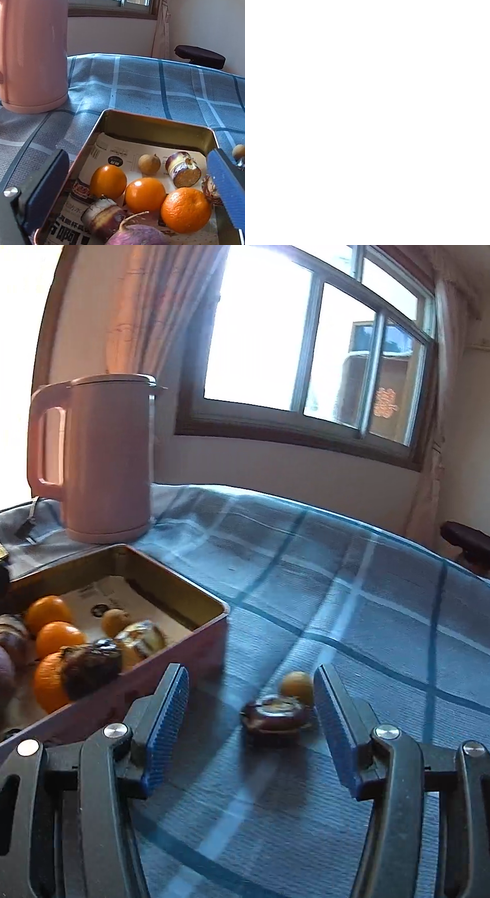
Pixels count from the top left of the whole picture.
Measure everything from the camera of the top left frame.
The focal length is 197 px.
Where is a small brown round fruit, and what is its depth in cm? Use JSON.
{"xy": [149, 164], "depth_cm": 21.3}
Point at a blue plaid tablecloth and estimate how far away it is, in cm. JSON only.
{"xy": [159, 86], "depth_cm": 42.2}
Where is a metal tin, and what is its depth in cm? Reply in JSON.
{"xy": [159, 123], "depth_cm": 25.6}
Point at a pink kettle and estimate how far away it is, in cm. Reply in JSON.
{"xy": [24, 42], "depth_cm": 25.5}
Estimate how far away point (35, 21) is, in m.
0.252
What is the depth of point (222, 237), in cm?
13.8
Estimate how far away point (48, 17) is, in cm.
26.4
